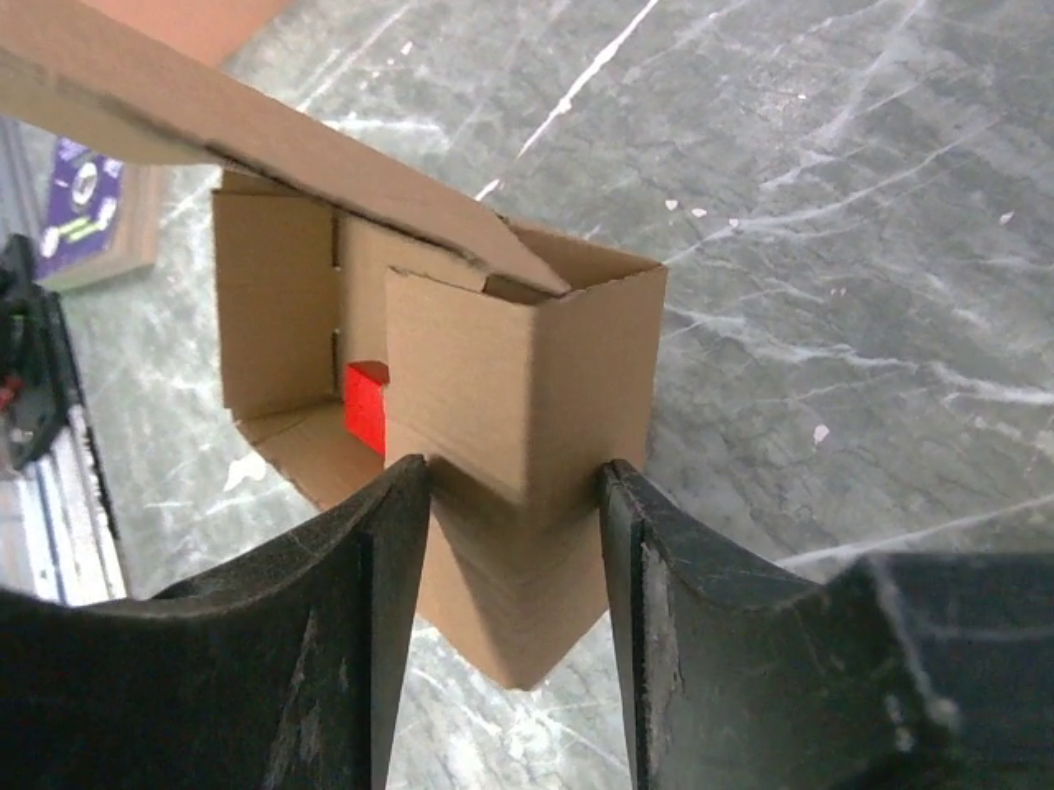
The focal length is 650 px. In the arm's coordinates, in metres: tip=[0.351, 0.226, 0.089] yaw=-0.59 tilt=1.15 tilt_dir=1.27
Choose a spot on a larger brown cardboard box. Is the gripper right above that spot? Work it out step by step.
Larger brown cardboard box: at (514, 329)
Where the gripper would land: (525, 463)
Offset right in the image ≈ 0.017 m
Offset up in the image ≈ 0.022 m
Image right, in the arm's axes = (cos(yaw), sin(yaw)) = (cos(-0.59), sin(-0.59)) = (0.831, -0.556)
Image up, in the arm's axes = (-sin(yaw), cos(yaw)) = (0.556, 0.831)
Move = offset right × image right + offset up × image up = 0.017 × (0.831, -0.556) + 0.022 × (0.556, 0.831) = (0.026, 0.009) m
New position = tip + move = (0.351, 0.226) + (0.026, 0.009) = (0.377, 0.235) m
Length of the move = √(0.026² + 0.009²) = 0.028 m
Lined up (within 0.02 m)? 0.028 ≥ 0.02, so no
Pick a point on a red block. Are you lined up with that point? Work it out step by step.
Red block: at (368, 377)
Where the gripper would land: (525, 463)
Offset right in the image ≈ -0.107 m
Offset up in the image ≈ 0.041 m
Image right, in the arm's axes = (cos(yaw), sin(yaw)) = (cos(-0.59), sin(-0.59)) = (0.831, -0.556)
Image up, in the arm's axes = (-sin(yaw), cos(yaw)) = (0.556, 0.831)
Move = offset right × image right + offset up × image up = -0.107 × (0.831, -0.556) + 0.041 × (0.556, 0.831) = (-0.066, 0.094) m
New position = tip + move = (0.351, 0.226) + (-0.066, 0.094) = (0.285, 0.320) m
Length of the move = √((-0.066)² + 0.094²) = 0.115 m
Lined up (within 0.02 m)? 0.115 ≥ 0.02, so no
